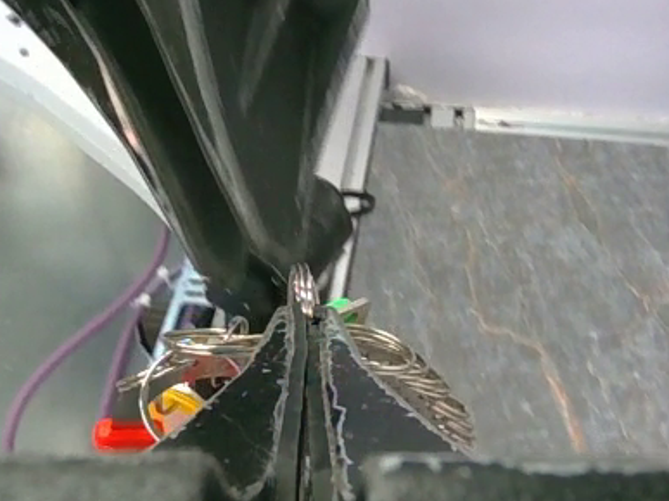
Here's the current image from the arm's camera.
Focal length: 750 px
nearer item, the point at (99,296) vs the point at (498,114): point at (99,296)
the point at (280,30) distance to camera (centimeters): 19
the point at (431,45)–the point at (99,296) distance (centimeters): 38
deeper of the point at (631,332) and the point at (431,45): point at (431,45)
